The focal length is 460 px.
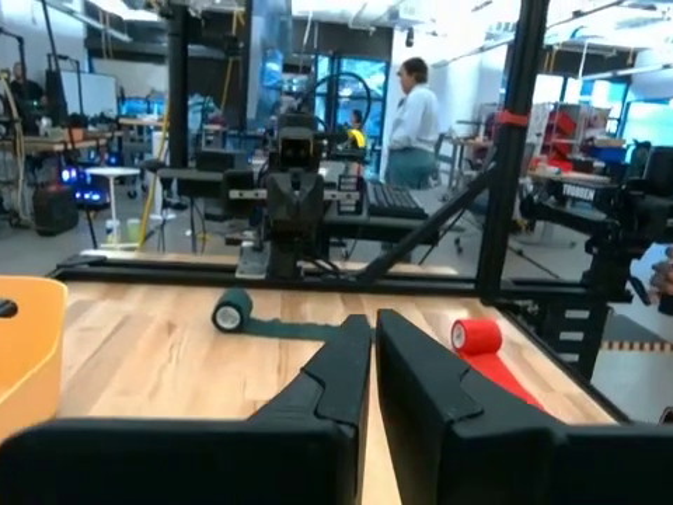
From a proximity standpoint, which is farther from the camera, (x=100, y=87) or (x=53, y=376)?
(x=100, y=87)

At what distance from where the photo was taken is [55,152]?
4.25 meters

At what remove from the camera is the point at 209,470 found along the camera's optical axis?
1.37 inches

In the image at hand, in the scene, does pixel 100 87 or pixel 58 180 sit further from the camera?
pixel 100 87

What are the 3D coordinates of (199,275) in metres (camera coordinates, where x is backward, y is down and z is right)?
(-0.793, 0.041, -0.241)

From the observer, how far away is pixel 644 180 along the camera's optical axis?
0.78m

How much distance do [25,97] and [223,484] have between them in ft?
17.10

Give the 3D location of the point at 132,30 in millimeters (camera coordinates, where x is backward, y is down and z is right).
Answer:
(-4862, -2407, -2212)

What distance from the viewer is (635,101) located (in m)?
5.29

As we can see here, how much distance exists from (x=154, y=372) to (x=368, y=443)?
26.0 cm

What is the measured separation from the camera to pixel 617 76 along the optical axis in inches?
211.29

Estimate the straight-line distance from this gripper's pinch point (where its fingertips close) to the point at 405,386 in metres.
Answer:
0.03

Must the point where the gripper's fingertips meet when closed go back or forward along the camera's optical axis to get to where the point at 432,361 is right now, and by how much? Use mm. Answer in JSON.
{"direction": "back", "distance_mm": 33}

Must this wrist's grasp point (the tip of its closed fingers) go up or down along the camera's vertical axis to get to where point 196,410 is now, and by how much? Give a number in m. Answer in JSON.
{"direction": "down", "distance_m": 0.142}

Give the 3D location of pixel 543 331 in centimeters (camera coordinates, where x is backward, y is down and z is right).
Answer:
(-85.8, 15.0, 39.0)

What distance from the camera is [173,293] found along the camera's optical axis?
2.463ft

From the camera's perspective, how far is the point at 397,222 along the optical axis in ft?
3.86

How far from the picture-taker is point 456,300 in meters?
0.82

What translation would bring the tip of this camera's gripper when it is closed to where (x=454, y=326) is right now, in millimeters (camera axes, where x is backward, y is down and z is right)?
(-522, 82, 156)

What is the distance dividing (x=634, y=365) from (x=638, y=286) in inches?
85.95

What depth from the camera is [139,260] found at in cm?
83.8

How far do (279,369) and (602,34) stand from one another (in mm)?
6207

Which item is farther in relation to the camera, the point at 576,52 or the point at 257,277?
the point at 576,52

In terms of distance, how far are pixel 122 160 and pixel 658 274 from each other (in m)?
5.08

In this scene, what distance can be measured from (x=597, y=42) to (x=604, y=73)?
367 mm

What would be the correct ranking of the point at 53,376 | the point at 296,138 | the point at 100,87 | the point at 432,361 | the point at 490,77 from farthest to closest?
the point at 490,77, the point at 100,87, the point at 296,138, the point at 53,376, the point at 432,361

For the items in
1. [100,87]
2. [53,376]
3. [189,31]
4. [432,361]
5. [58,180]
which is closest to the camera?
[432,361]
